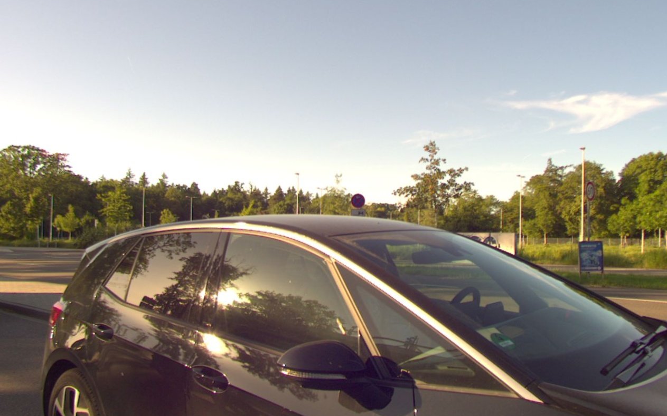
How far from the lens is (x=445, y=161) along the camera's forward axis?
29.7 metres

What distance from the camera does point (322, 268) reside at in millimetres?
3058

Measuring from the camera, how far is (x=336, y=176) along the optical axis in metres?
56.1

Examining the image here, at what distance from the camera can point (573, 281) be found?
267 centimetres

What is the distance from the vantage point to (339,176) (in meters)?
56.2

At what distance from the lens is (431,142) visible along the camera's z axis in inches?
1152

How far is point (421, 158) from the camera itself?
29.7 m

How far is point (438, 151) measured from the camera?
28.8 m
